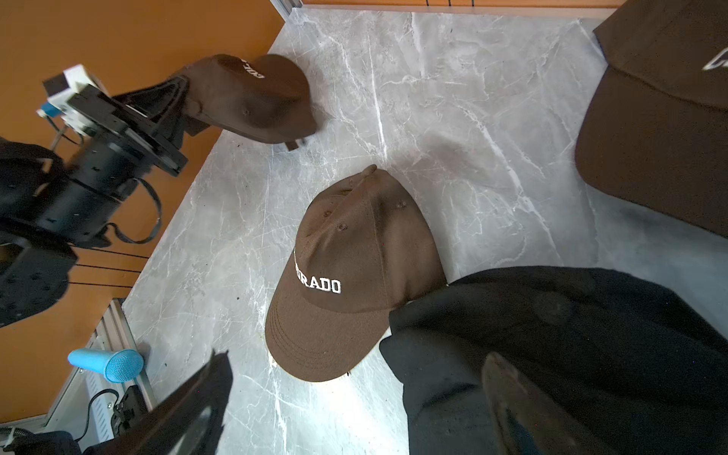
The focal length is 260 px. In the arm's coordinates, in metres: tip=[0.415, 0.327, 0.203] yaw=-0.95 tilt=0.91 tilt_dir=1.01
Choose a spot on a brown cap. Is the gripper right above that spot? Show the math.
Brown cap: at (362, 264)
Spot straight below the gripper: (441, 341)
Gap right in the picture ≈ -0.061 m
Gap up in the picture ≈ 0.067 m
Picture right, in the arm's axes = (cos(yaw), sin(yaw)) = (cos(-0.95), sin(-0.95)) = (0.582, -0.813)
Picture up, in the arm's axes = (-sin(yaw), cos(yaw)) = (0.813, 0.582)
Move = gap right × picture right + gap up × picture up = -0.061 × (0.582, -0.813) + 0.067 × (0.813, 0.582) = (0.019, 0.089) m
Goal = tip + move = (0.415, 0.327) + (0.019, 0.089) = (0.434, 0.416) m
Length of the move = √(0.019² + 0.089²) = 0.091 m
Lined up (within 0.02 m)? 0.091 ≥ 0.02, so no
